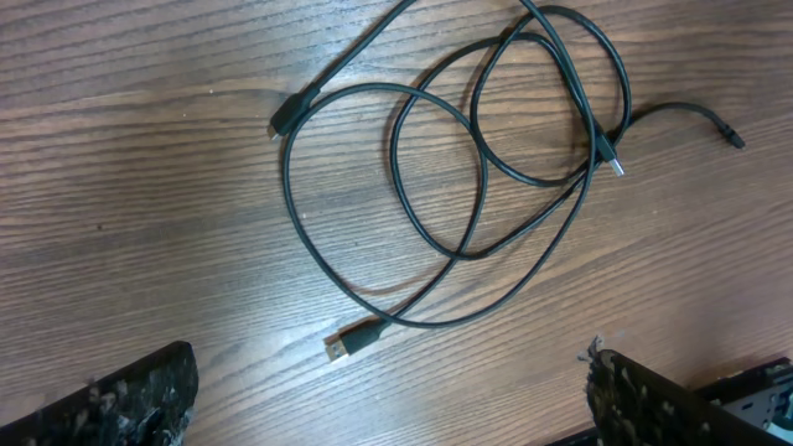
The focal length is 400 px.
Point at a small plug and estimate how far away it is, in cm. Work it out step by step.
Position in the image: (353, 338)
Edges: (326, 352), (387, 322)
Size in the image = √((387 − 326)² + (352 − 322)²) = 68 px
Physical size ≈ 5.0 cm
Depth = focal length × physical size / size in the image = 400 × 5.0 / 68 = 29.4 cm
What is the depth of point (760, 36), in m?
0.306
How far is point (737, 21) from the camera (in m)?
0.296
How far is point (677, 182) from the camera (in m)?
0.332
